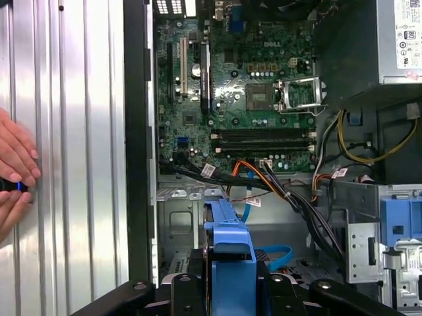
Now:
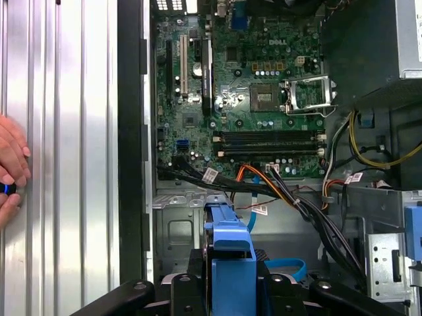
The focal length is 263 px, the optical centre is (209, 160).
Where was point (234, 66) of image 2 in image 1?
[231, 67]
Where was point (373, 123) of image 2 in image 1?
[361, 121]
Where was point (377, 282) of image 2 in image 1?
[354, 266]
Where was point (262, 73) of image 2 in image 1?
[257, 74]
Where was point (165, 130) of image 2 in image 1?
[166, 127]
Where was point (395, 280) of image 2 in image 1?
[370, 264]
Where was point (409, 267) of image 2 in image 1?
[383, 252]
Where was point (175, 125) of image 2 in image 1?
[176, 123]
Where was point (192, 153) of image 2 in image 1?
[192, 149]
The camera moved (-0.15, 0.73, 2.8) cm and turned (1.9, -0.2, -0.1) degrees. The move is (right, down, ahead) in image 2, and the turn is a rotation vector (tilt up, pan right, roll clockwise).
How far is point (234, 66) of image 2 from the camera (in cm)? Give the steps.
Match in image 1: (231, 67)
Lens distortion: small
Corrected for the turn = (231, 67) rotated by (-1.9, 0.2, 0.1) degrees = (232, 77)
Parallax in y = 77 - 66 = 11 px
Pixels from centre = 77 - 160 = -83 px
Depth = (focal length · move down - pixels from centre · move ahead) / parallax = (263 · 0.73 - (-83) · 2.8) / 11 = (191.99 - (-232.4)) / 11 = 424.39 / 11 = 38.6 cm
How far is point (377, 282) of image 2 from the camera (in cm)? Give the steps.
Match in image 1: (354, 266)
Lens distortion: small
Corrected for the turn = (354, 266) rotated by (-1.9, 0.2, 0.1) degrees = (357, 277)
Parallax in x = 357 - 377 = -20 px
Pixels from centre = 357 - 209 = 148 px
Depth = (focal length · move right - pixels from centre · move ahead) / parallax = (263 · (-0.15) - 148 · 2.8) / (-20) = (-39.45 - 414.4) / (-20) = -453.85 / (-20) = 22.7 cm
